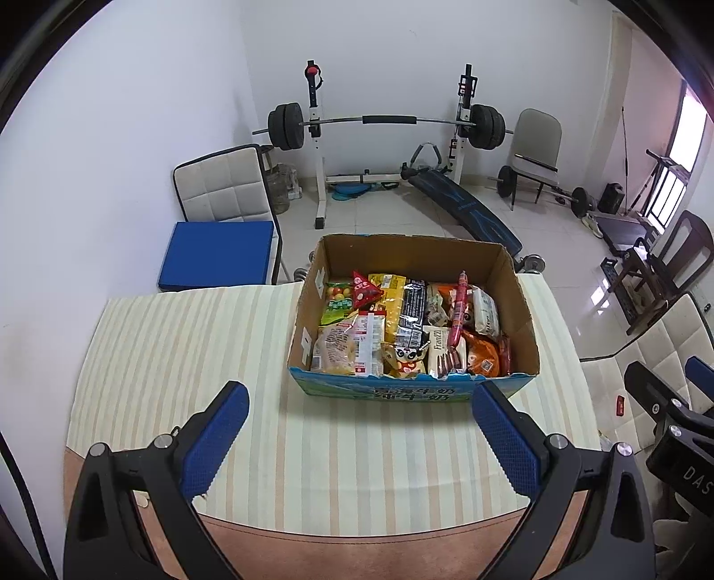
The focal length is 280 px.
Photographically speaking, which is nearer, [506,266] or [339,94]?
[506,266]

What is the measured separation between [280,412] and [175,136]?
1.103 m

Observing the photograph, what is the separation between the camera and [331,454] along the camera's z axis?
34.3 cm

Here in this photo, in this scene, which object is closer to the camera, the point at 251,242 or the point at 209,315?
the point at 209,315

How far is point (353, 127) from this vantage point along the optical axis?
5.327 ft

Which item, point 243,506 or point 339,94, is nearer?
point 243,506

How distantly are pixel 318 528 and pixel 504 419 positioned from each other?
1.140 ft

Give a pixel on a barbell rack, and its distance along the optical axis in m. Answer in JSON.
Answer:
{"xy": [389, 120], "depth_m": 1.350}

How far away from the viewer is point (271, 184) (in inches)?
67.82

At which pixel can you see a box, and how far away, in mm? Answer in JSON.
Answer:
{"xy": [412, 388], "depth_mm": 322}

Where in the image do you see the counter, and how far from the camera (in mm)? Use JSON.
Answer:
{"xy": [187, 357], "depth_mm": 439}

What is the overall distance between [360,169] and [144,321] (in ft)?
5.981

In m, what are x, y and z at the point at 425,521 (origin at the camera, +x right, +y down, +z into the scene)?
(0.090, 0.299, 0.276)

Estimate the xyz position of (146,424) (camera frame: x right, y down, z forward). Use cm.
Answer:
(-39.0, 22.4, 35.1)

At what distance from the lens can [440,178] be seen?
168.8 cm

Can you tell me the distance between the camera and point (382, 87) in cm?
138.8

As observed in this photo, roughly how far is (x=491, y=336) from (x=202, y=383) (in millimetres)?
492

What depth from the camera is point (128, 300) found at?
53.2cm

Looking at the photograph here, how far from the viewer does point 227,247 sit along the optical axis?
0.884 metres

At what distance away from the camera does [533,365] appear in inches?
12.10
